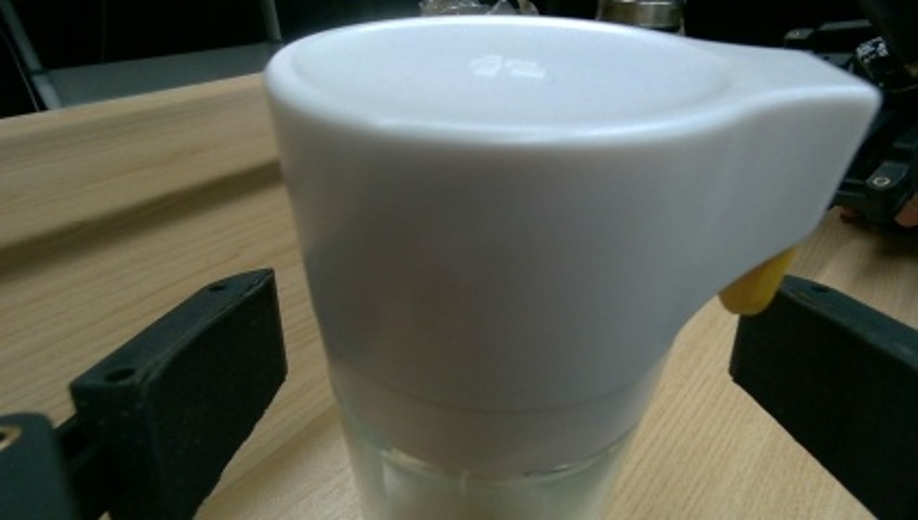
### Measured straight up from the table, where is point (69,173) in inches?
approx. 0.0 in

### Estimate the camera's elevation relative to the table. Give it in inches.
approx. 5.6 in

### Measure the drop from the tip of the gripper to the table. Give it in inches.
approx. 2.8 in

